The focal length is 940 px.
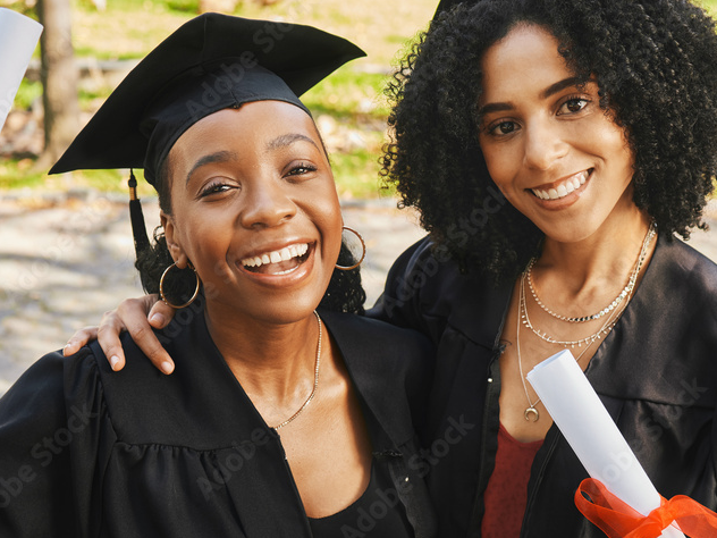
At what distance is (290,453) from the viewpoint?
221 centimetres

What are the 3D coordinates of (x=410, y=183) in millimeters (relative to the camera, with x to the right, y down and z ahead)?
(145, -241, 2690)

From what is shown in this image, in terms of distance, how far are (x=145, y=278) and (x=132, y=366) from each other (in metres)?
0.45

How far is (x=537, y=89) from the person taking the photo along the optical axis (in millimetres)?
2159

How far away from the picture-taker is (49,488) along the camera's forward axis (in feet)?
6.41

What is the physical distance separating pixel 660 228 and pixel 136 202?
4.28ft

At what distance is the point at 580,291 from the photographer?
2354 mm

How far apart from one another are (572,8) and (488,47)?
205mm

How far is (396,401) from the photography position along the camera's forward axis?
2353mm

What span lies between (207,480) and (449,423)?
619 millimetres

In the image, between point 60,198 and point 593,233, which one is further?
point 60,198

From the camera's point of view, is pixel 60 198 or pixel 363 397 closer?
pixel 363 397

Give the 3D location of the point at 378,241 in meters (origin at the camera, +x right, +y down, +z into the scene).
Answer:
(0.16, -0.22, 7.72)

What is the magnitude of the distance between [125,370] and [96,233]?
19.5ft

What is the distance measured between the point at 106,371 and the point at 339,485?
0.60 m

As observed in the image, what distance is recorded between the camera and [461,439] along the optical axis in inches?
89.7

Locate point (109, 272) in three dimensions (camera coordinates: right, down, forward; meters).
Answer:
(-1.92, 0.03, 7.20)

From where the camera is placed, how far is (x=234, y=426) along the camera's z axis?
2.13 metres

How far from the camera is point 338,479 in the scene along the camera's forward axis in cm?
220

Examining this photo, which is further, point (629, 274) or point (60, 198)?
point (60, 198)

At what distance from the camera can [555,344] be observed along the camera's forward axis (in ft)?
7.61

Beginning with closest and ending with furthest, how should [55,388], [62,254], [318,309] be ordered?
[55,388] → [318,309] → [62,254]

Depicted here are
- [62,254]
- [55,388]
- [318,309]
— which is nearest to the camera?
[55,388]
